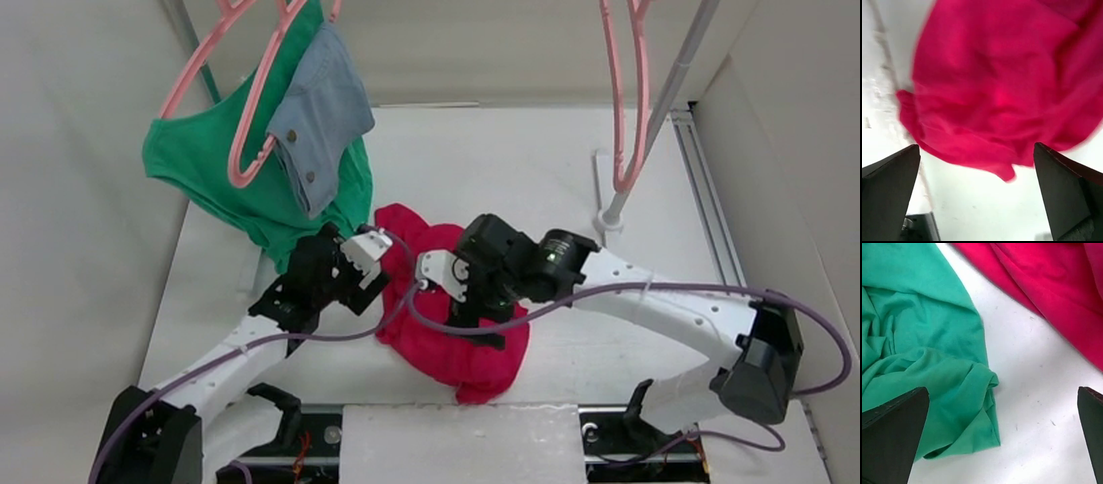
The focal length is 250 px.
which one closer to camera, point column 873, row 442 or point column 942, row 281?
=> point column 873, row 442
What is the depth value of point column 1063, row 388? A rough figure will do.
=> 19 centimeters
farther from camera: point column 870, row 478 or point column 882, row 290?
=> point column 882, row 290
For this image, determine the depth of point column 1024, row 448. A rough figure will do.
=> 20 centimeters
